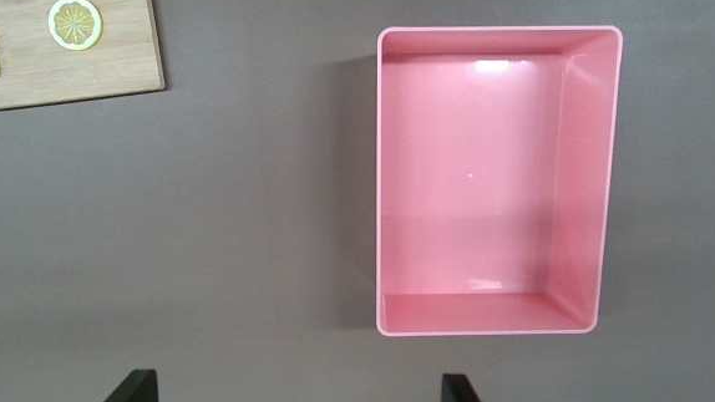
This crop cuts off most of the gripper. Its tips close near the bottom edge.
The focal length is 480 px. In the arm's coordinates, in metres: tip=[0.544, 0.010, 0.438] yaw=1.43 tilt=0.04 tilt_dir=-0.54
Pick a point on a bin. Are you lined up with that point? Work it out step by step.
Bin: pixel (603, 182)
Where the gripper would land: (329, 201)
Gap right in the image ≈ 0.287 m
Gap up in the image ≈ 0.032 m
Image right, in the arm's axes = (cos(yaw), sin(yaw)) = (cos(1.43), sin(1.43)) = (0.140, 0.990)
Image up, in the arm's axes = (-sin(yaw), cos(yaw)) = (-0.990, 0.140)
Move = gap right * image right + gap up * image up = 0.287 * (0.140, 0.990) + 0.032 * (-0.990, 0.140) = (0.009, 0.289) m
Target = tip + move = (0.544, 0.010) + (0.009, 0.289) = (0.553, 0.299) m
Distance to move = sqrt(0.009^2 + 0.289^2) = 0.289 m
Lined up (within 0.02 m)? 0.289 >= 0.02, so no
